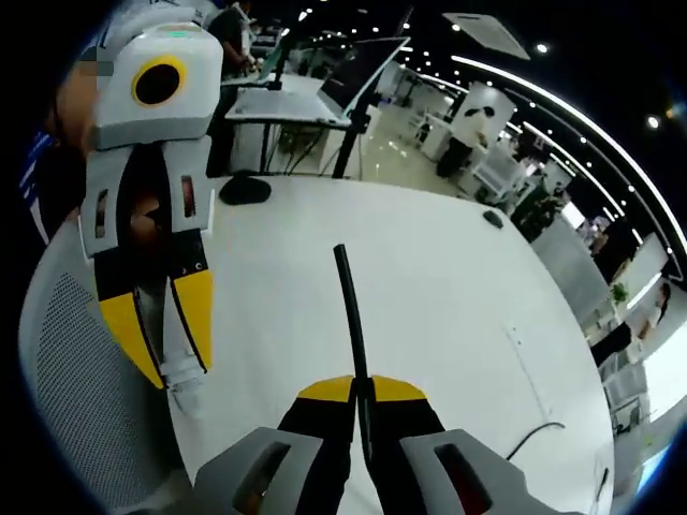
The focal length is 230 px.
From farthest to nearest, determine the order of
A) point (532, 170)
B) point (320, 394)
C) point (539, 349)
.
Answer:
1. point (532, 170)
2. point (539, 349)
3. point (320, 394)

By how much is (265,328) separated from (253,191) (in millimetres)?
259

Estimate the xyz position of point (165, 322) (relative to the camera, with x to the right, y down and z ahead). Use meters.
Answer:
(-0.230, 0.069, 0.202)

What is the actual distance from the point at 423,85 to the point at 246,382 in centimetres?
625.1

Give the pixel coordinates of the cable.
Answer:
[350,310]

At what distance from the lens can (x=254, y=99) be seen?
0.419m

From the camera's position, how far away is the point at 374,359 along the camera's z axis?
0.895ft

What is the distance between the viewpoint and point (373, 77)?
13.11 inches

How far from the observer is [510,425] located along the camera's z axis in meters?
0.248

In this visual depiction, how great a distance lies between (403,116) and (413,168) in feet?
7.935

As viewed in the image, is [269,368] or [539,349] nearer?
[269,368]

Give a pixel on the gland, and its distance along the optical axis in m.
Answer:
(190, 388), 0.171 m

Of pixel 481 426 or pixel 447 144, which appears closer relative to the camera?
pixel 481 426

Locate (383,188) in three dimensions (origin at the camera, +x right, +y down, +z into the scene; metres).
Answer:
(0.082, -0.211, 0.582)

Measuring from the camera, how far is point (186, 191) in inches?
3.66

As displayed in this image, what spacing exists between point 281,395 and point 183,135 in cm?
24.7

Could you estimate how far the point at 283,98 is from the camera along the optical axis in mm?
467

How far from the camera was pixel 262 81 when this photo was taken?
87.7 cm

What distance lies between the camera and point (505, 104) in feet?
11.094
